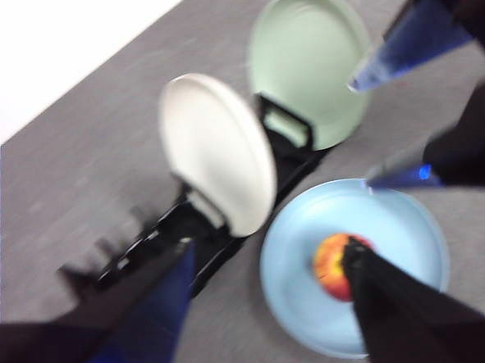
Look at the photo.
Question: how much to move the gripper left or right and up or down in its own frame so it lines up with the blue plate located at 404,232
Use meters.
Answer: right: 0.159, down: 0.144

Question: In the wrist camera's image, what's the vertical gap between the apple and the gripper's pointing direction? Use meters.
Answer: down: 0.150

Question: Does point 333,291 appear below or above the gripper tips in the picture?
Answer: below

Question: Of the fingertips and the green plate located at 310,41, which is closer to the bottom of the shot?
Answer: the fingertips

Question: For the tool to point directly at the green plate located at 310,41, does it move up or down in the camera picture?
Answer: up

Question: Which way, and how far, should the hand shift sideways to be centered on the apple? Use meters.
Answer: right: 0.060

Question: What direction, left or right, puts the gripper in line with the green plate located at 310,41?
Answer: right

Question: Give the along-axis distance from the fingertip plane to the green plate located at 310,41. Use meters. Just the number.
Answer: 0.401

